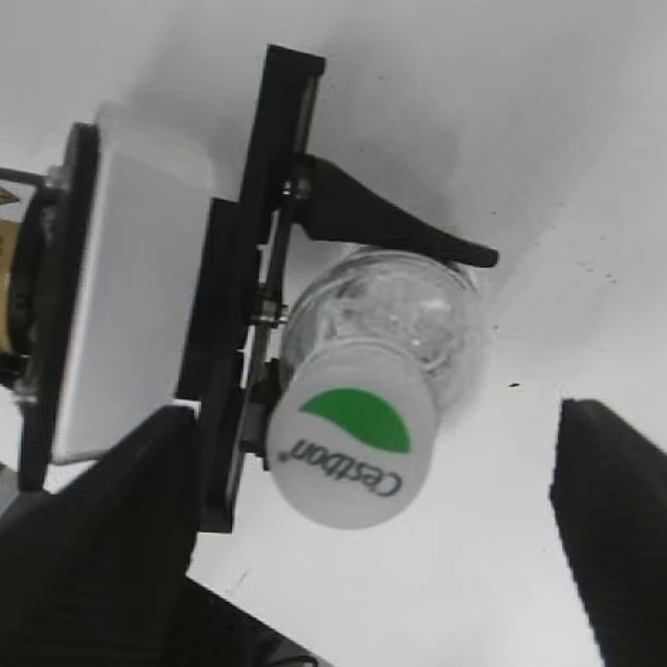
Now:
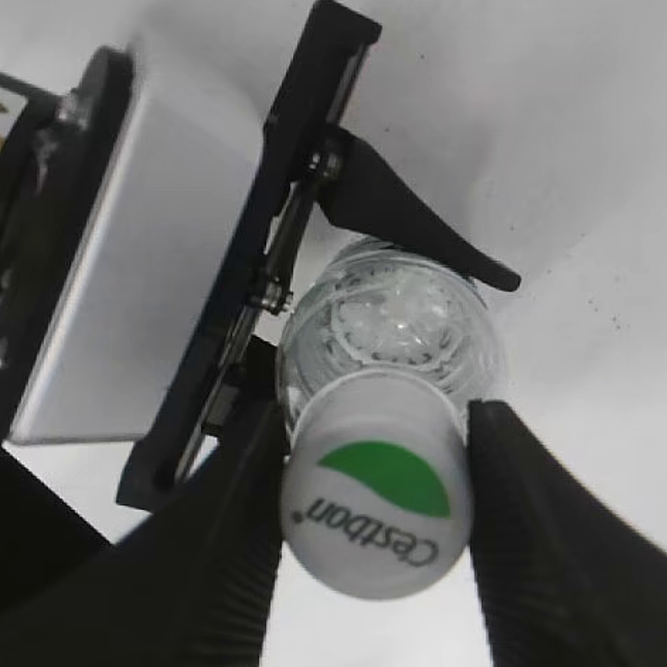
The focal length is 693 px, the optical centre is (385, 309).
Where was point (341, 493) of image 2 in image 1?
[320, 434]
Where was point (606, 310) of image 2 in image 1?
[597, 269]
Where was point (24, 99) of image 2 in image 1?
[33, 187]
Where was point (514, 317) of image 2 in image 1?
[509, 294]
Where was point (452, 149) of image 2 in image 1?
[424, 153]
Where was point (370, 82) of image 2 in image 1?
[339, 110]
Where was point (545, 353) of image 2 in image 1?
[550, 320]
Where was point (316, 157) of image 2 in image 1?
[288, 184]
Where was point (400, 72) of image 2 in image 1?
[363, 96]
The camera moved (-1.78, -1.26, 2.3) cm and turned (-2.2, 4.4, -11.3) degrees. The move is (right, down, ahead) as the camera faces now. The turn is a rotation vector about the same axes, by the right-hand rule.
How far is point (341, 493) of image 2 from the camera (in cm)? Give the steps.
In image 1: (320, 434)
Lens distortion: small
With the camera's turn undone = (320, 434) rotated by (2.2, -4.4, 11.3) degrees = (246, 388)
Parallax in y = 388 - 493 = -105 px
Pixels from centre = 388 - 309 = 79 px
Depth = (focal length * move down - pixels from centre * move ahead) / parallax = (693 * (-1.26) - 79 * 2.3) / (-105) = (-873.18 - 181.7) / (-105) = -1054.88 / (-105) = 10.0 cm
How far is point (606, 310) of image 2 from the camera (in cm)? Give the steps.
In image 1: (597, 269)
Lens distortion: small
With the camera's turn undone = (597, 269) rotated by (2.2, -4.4, 11.3) degrees = (547, 280)
Parallax in x = 547 - 606 = -59 px
Pixels from centre = 547 - 385 = 162 px
Depth = (focal length * move right - pixels from centre * move ahead) / parallax = (693 * (-1.78) - 162 * 2.3) / (-59) = (-1233.54 - 372.6) / (-59) = -1606.14 / (-59) = 27.2 cm
